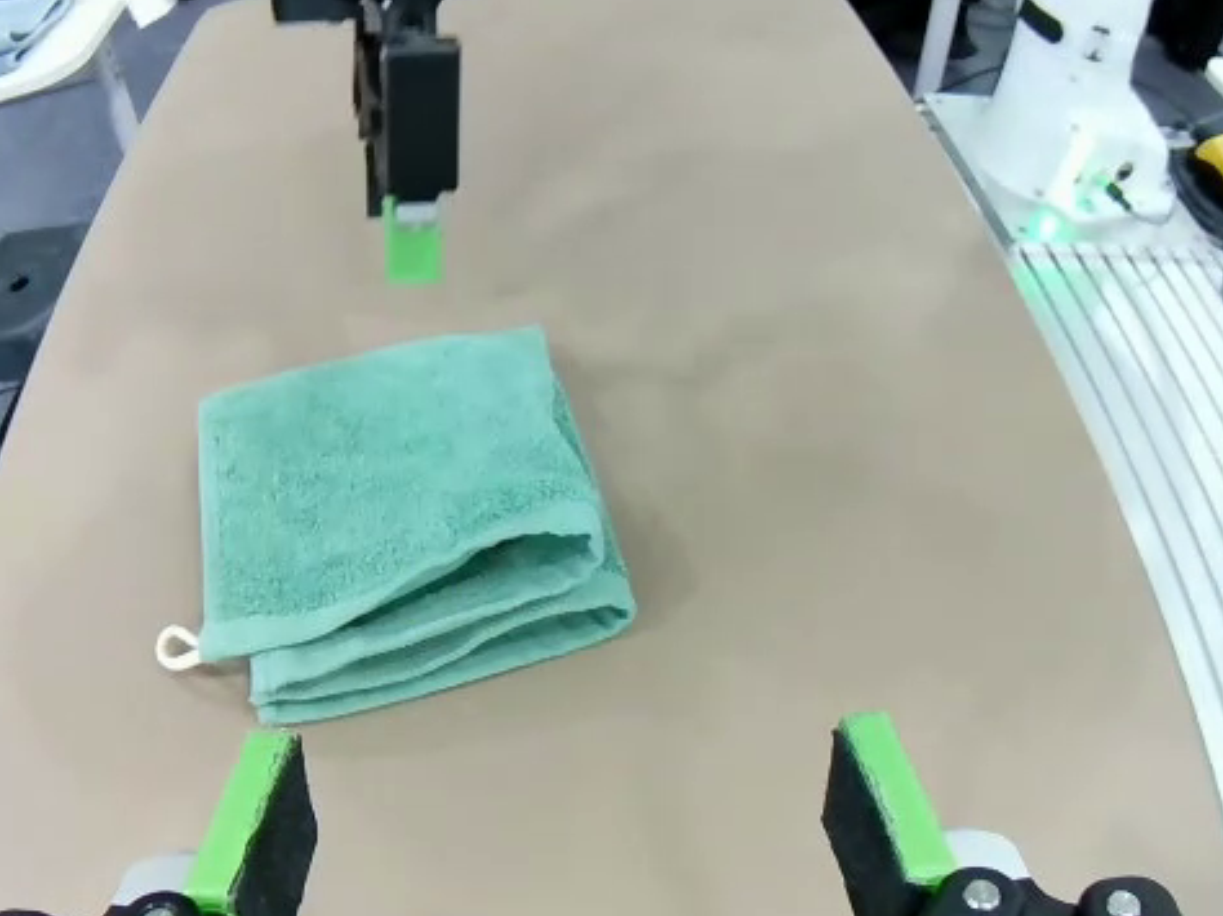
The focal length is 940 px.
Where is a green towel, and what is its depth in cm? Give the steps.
Pixel: (406, 527)
Edges: (204, 571), (592, 474)
Apparent span = √((592 − 204)² + (571 − 474)²) = 400 px
True span ≈ 17.8 cm
Distance = focal length × true span ÷ apparent span = 940 × 17.8 ÷ 400 = 41.8 cm
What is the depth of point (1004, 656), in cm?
37.8
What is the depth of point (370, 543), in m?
0.40
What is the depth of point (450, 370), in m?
0.45
